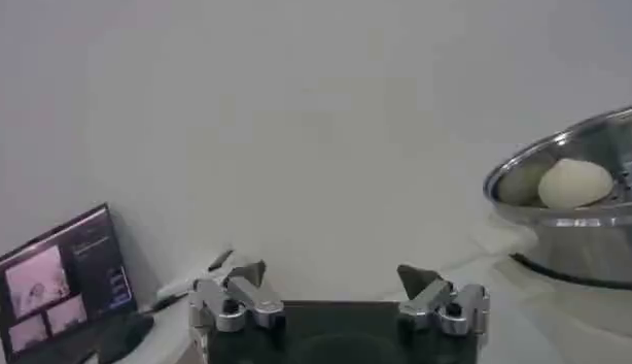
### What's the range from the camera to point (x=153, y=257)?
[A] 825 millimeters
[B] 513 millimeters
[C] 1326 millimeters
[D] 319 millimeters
A

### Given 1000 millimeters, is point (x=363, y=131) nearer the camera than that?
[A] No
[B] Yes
B

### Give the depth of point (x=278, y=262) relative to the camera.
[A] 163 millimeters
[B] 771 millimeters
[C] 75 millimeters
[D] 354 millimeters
B

